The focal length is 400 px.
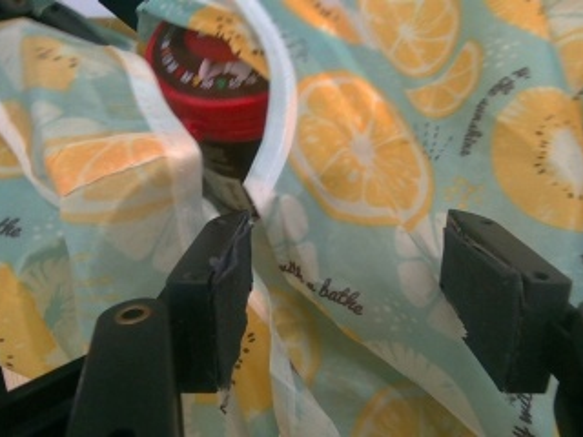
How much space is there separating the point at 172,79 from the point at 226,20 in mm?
28

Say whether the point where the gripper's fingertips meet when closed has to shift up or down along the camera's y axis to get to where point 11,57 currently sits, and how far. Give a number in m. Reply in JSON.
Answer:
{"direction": "up", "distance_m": 0.054}

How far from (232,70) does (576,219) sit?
0.115 metres

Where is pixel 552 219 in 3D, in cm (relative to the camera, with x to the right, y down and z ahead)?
(7.5, 0.0, 10.9)

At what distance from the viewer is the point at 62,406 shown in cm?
6.3

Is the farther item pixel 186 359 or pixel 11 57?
pixel 11 57

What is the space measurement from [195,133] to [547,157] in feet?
0.385

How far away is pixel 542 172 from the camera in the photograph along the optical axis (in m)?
0.125

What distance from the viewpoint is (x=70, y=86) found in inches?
4.28

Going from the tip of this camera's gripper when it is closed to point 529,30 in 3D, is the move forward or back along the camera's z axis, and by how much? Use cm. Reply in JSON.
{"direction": "forward", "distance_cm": 3.0}

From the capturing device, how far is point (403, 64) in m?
0.162

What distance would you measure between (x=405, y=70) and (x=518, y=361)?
0.127 meters

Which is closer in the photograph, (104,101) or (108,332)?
(108,332)

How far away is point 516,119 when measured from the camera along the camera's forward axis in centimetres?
13.6

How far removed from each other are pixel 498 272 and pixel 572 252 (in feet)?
0.185

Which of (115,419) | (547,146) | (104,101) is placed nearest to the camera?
(115,419)

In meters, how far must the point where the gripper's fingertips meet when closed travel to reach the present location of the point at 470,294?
0.039

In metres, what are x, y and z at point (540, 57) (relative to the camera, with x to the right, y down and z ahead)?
(0.090, -0.059, 0.138)

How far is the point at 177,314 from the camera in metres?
0.068

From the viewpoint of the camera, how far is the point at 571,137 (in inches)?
5.09

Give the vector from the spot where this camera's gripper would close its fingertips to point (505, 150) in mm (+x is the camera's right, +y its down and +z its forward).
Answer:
(57, -29, 17)

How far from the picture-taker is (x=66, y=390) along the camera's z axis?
0.063 metres

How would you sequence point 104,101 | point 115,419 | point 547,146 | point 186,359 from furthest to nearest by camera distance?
point 547,146 > point 104,101 > point 186,359 > point 115,419

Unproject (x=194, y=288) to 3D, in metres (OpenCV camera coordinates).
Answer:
(-0.016, 0.012, 0.067)

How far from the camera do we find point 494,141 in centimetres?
13.2

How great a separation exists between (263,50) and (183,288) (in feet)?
0.243

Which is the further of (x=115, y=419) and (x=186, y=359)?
(x=186, y=359)
